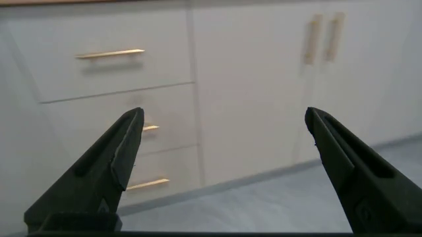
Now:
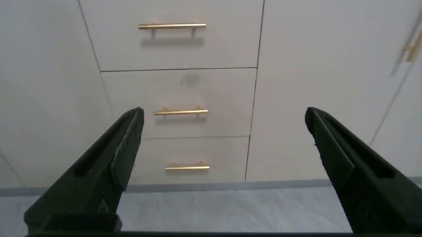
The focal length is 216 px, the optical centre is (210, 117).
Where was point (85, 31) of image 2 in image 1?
[19, 66]
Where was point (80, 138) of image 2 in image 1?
[23, 176]
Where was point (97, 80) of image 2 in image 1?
[39, 113]
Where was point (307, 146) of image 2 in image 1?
[251, 144]
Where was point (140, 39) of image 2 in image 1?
[80, 69]
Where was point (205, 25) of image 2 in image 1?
[143, 51]
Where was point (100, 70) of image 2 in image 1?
[41, 102]
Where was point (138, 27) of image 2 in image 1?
[76, 58]
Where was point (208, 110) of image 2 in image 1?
[157, 126]
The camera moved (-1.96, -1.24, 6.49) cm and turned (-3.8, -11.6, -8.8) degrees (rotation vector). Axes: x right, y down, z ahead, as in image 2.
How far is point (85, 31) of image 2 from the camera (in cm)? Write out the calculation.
In image 1: (19, 66)
Lens distortion: small
Without the rotation = (19, 66) rotated by (3.8, 11.6, 8.8) degrees = (92, 36)
Shift in x = 92 - 85 = 7 px, too small to triangulate
Estimated depth ≈ 47.1 cm
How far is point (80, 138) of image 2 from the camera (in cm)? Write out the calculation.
In image 1: (23, 176)
Lens distortion: small
Without the rotation = (23, 176) rotated by (3.8, 11.6, 8.8) degrees = (86, 132)
Shift in x = 86 - 80 = 6 px, too small to triangulate
Estimated depth ≈ 65.6 cm
